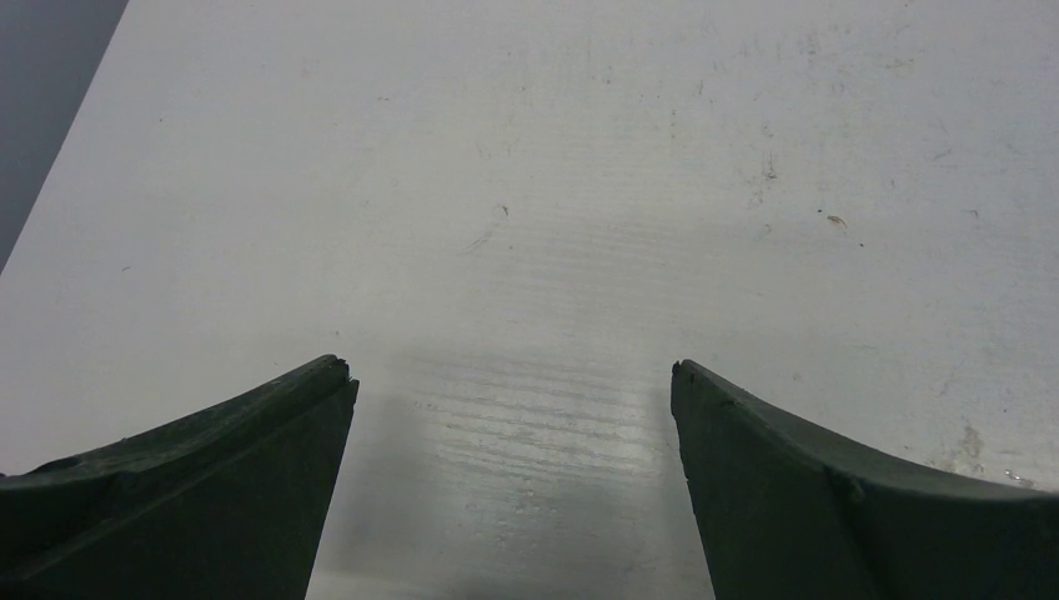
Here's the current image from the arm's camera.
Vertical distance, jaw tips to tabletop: 31 millimetres
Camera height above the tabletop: 176 millimetres
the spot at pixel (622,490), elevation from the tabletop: 0 millimetres
